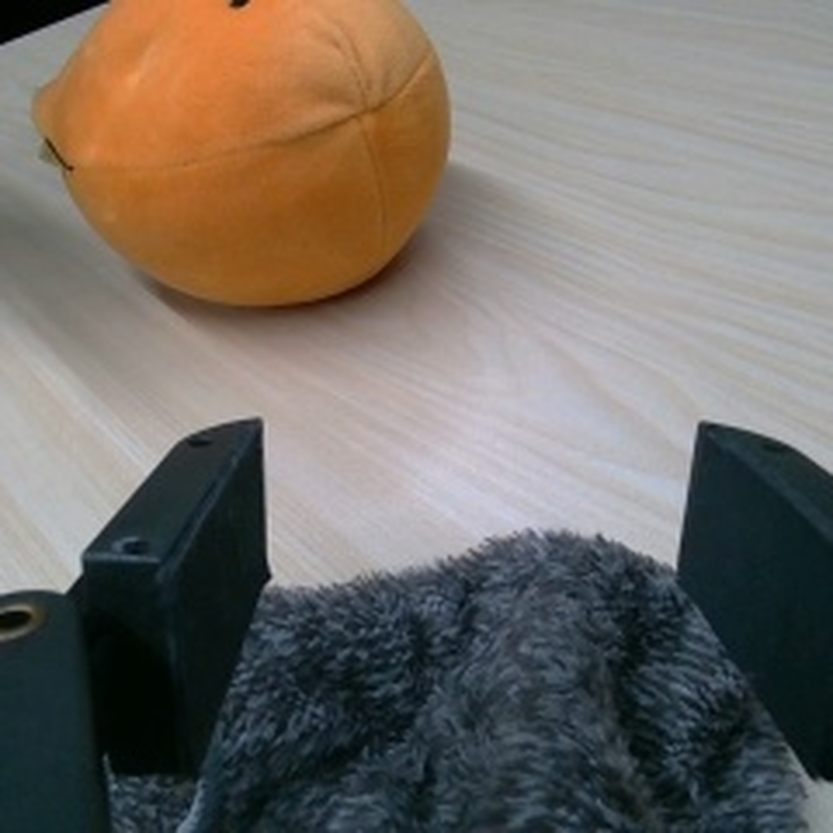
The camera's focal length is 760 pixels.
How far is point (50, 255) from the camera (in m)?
0.327
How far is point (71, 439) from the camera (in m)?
0.243
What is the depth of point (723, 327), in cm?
23.5
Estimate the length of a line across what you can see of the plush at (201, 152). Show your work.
Actual size: about 12.3 cm
Endpoints: (53, 152), (446, 152)
Size in pixels = 446 - 53 = 393 px
